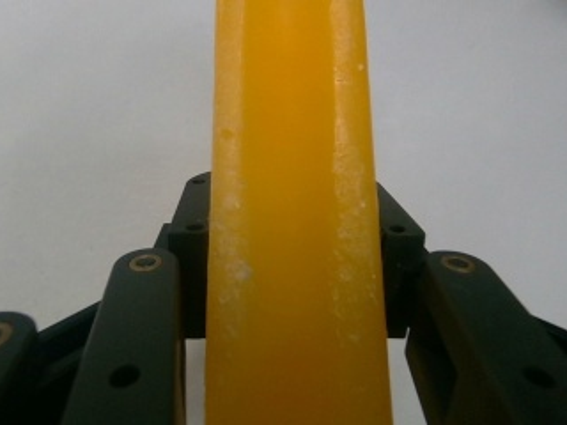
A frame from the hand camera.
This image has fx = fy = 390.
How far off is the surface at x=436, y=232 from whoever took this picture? Around 7.3 in.
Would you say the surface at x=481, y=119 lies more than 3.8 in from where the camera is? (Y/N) Y
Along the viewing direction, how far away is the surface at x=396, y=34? About 8.2 in.
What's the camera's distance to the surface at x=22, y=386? 2.1 in or so.
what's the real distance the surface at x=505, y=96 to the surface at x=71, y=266 About 9.1 in apart.
